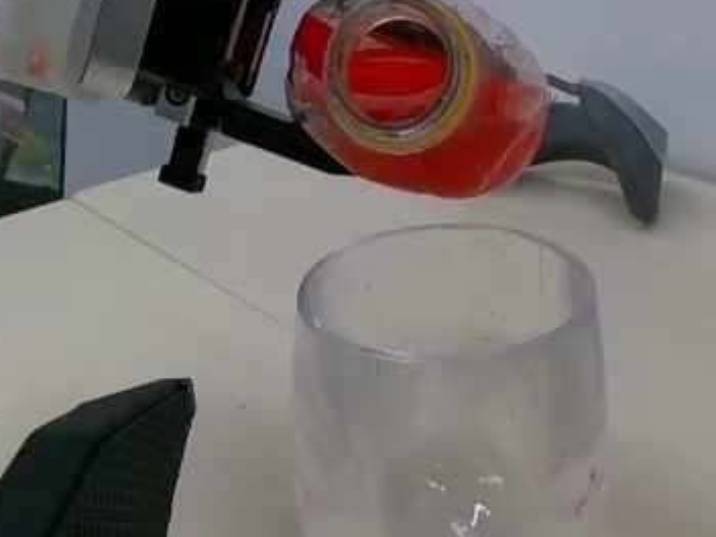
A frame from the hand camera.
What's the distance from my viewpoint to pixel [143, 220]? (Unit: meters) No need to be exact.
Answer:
0.65 meters
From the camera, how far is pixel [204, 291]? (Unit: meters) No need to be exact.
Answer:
0.54 meters
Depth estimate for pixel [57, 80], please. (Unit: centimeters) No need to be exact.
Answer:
19 centimeters
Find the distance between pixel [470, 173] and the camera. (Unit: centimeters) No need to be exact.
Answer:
19 centimeters
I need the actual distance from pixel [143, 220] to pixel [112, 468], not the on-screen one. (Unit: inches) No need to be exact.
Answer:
23 inches
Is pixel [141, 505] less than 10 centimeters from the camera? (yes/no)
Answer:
yes
